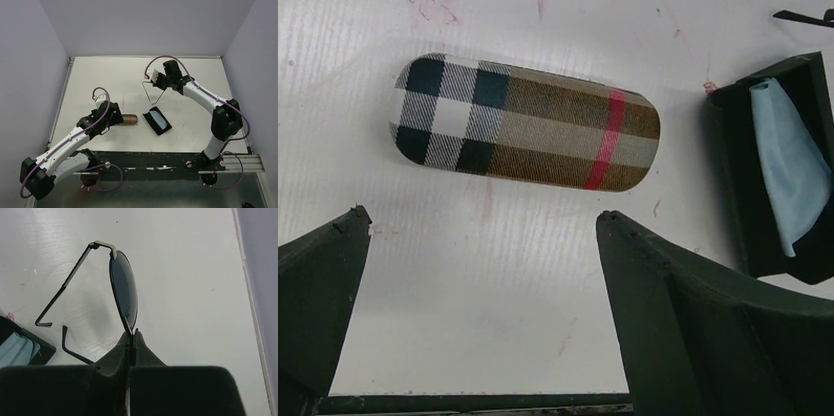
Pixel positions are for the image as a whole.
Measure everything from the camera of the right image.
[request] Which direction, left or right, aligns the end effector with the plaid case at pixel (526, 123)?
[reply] Right.
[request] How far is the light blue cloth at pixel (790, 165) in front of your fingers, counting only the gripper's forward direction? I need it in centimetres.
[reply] Approximately 11.9 cm.
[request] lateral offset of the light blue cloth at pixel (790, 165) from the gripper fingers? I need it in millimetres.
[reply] Right: 225 mm.
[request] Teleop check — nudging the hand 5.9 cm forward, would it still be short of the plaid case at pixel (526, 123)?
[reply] Yes.
